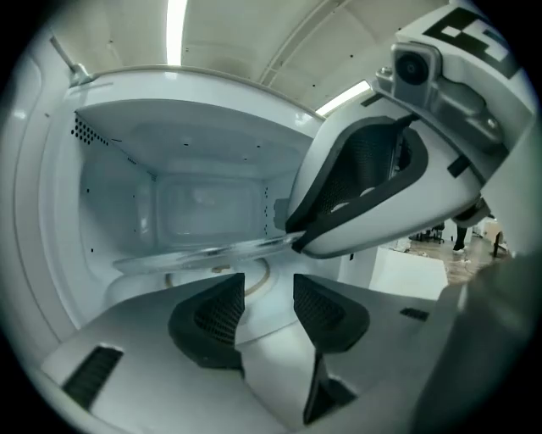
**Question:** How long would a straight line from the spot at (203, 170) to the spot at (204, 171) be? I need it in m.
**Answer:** 0.004

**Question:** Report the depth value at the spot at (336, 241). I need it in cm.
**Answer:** 6.5

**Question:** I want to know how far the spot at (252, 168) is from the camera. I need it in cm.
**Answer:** 28.4

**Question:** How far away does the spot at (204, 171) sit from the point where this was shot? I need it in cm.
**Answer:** 27.3

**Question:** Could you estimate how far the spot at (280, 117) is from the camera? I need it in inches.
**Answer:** 3.7

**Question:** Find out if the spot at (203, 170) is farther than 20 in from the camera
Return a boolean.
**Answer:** False

